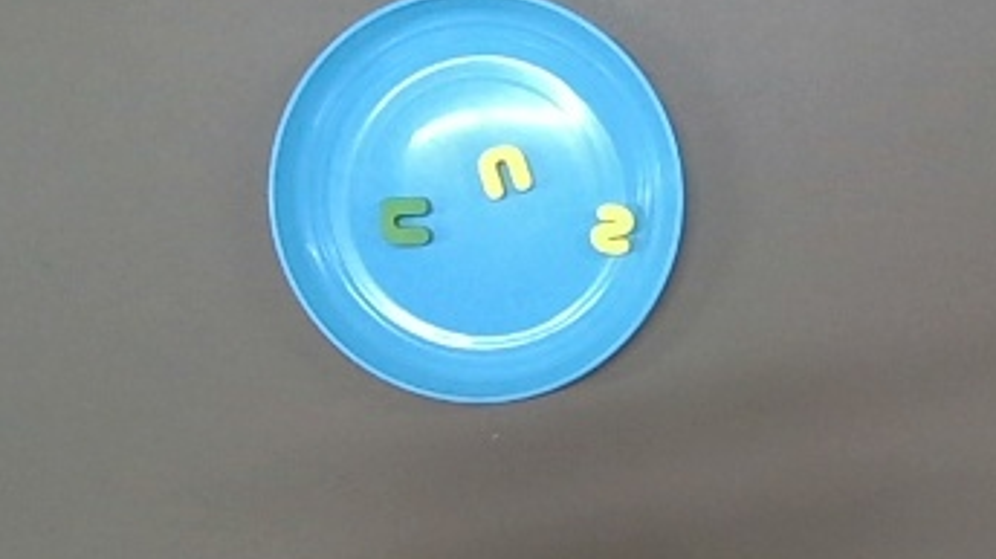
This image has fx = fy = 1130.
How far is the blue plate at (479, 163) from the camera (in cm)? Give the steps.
True span ≈ 19.7 cm
Edge pixels: (270, 195), (681, 195)
Apparent span = 681 - 270 = 411 px
Distance from the camera = focal length * true span / apparent span = 1130 * 19.7 / 411 = 54.2 cm
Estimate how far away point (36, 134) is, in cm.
54.9
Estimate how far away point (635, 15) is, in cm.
54.9
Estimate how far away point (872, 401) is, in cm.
57.3
